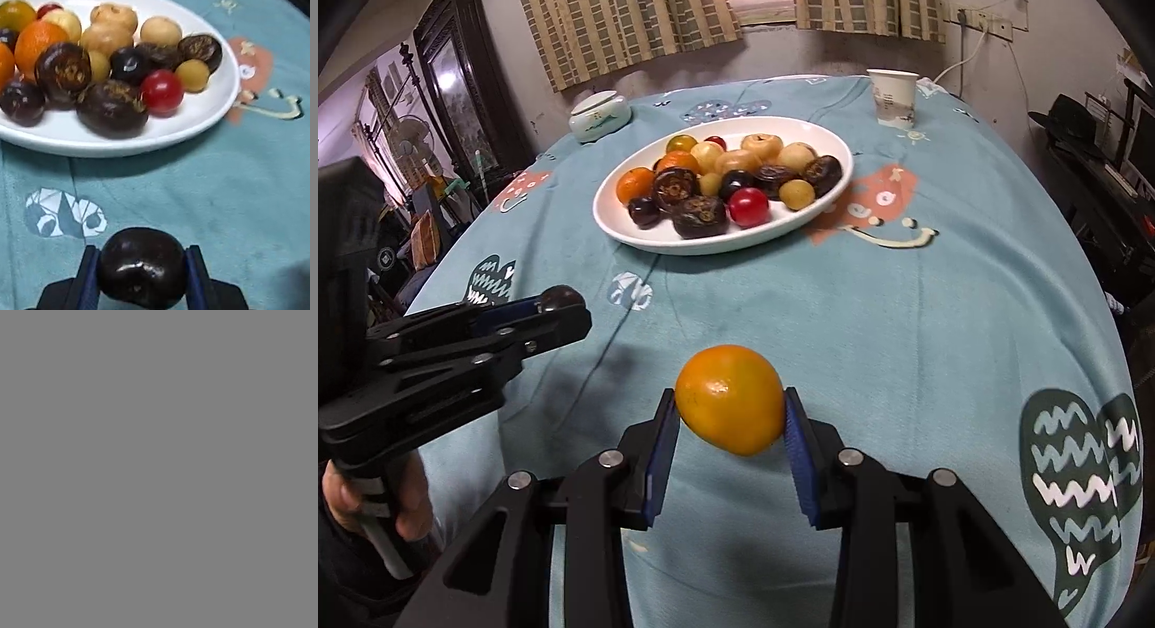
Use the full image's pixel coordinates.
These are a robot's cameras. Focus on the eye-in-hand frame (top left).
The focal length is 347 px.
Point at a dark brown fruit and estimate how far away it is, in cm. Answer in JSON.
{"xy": [141, 277], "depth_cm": 10.8}
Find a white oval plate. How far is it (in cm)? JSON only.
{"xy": [214, 116], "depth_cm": 22.3}
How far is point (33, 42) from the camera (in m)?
0.234
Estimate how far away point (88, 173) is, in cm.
21.8
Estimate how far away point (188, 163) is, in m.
0.231
